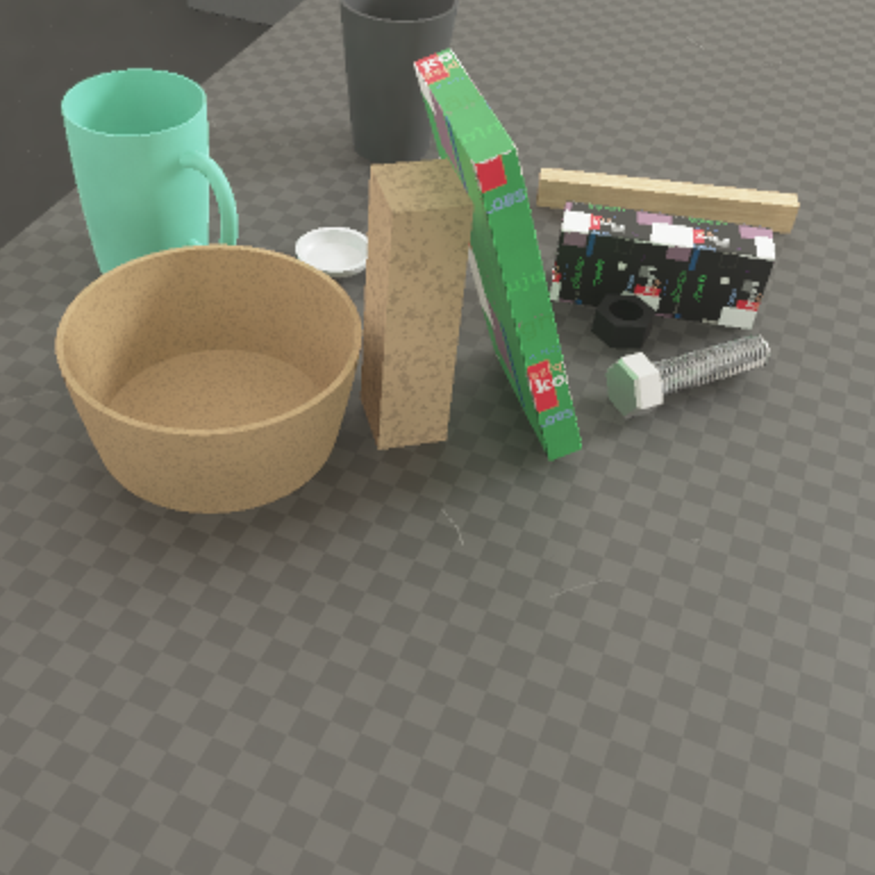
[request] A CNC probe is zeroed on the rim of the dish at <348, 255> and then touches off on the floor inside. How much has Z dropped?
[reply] Approximately 0.8 cm
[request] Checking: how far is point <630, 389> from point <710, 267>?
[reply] Approximately 11.1 cm
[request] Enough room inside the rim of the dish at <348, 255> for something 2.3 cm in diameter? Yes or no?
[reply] Yes
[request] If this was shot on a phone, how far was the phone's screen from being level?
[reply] Approximately 46°
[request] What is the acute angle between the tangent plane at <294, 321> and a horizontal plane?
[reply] Approximately 79°
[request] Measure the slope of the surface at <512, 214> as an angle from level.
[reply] Approximately 90°
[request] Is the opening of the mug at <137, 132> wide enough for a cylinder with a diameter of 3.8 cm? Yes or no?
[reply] Yes
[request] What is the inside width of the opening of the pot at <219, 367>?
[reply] Approximately 14.8 cm
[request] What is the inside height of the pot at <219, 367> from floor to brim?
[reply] Approximately 6.4 cm
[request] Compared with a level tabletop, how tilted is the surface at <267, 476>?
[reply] Approximately 79°
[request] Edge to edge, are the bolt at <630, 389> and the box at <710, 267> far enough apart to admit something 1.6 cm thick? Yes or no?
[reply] Yes
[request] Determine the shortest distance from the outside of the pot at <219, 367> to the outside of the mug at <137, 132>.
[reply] Approximately 2.7 cm
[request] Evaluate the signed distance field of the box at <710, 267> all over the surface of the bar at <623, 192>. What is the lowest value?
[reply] Approximately 7.8 cm
